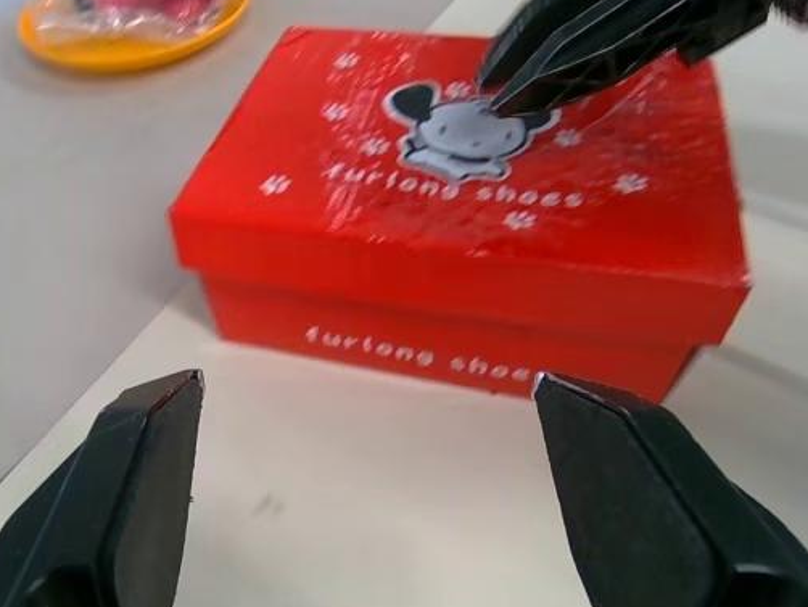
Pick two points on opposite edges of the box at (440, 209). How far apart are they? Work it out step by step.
Physical size: about 19.4 cm
Edge pixels: (189, 182), (741, 243)
Size in the image = sqrt((741 - 189)^2 + (243 - 182)^2) = 555 px
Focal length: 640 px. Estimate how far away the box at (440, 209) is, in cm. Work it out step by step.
Depth = focal length * physical size / size in the image = 640 * 19.4 / 555 = 22.4 cm
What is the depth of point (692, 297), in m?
0.20
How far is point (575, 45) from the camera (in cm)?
20.0
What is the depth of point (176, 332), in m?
0.30
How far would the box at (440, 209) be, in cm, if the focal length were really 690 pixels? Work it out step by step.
Depth = focal length * physical size / size in the image = 690 * 19.4 / 555 = 24.1 cm
